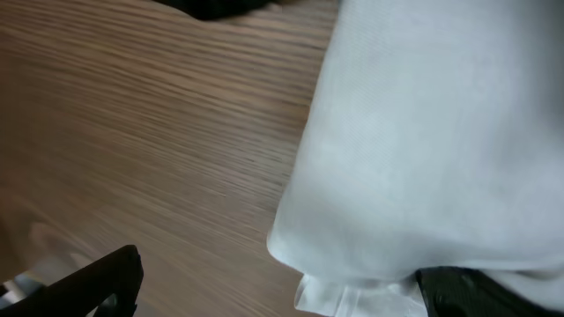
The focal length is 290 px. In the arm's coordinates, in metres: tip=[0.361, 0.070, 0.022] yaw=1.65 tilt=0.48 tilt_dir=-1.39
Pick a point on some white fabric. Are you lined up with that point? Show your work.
White fabric: pixel (426, 188)
Where the gripper would land: (304, 223)
Offset right in the picture ≈ 0.037 m
Offset up in the picture ≈ 0.027 m
Picture right, in the arm's axes = (cos(yaw), sin(yaw)) = (cos(1.65), sin(1.65)) = (-0.079, 0.997)
Picture up, in the arm's axes = (-sin(yaw), cos(yaw)) = (-0.997, -0.079)
Move = offset right × picture right + offset up × picture up = 0.037 × (-0.079, 0.997) + 0.027 × (-0.997, -0.079) = (-0.030, 0.035) m
New position = tip + move = (0.361, 0.070) + (-0.030, 0.035) = (0.331, 0.105) m
Length of the move = √((-0.030)² + 0.035²) = 0.046 m
Lined up (within 0.02 m)? 0.046 ≥ 0.02, so no
